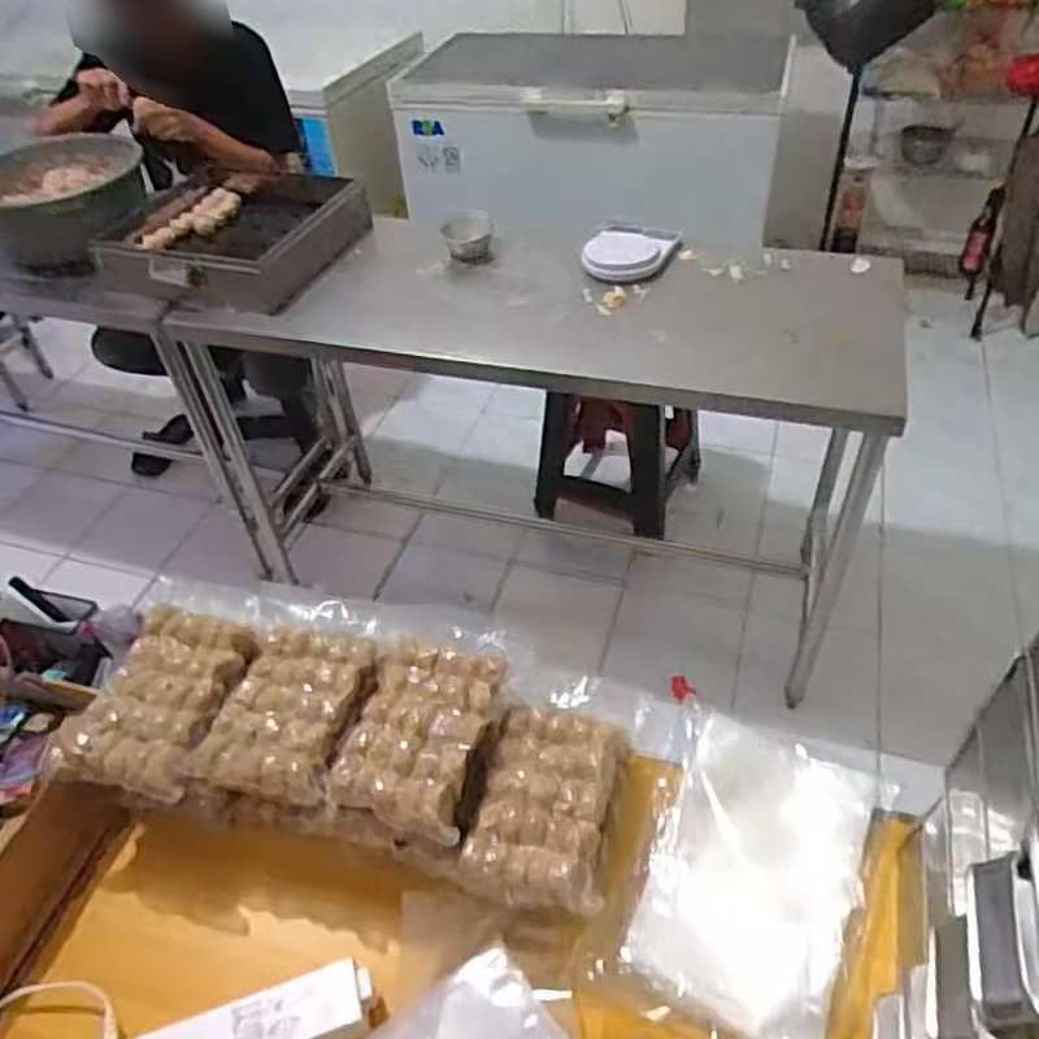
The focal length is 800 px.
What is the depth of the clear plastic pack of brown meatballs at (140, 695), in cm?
85.1
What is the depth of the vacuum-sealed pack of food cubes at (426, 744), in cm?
78.6
